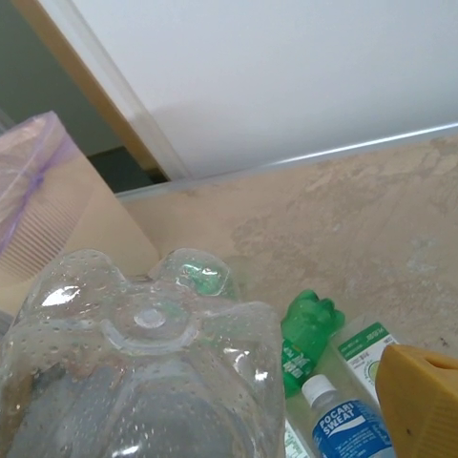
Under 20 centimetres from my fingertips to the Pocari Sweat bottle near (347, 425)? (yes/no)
No

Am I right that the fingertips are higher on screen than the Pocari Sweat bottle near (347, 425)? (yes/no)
Yes

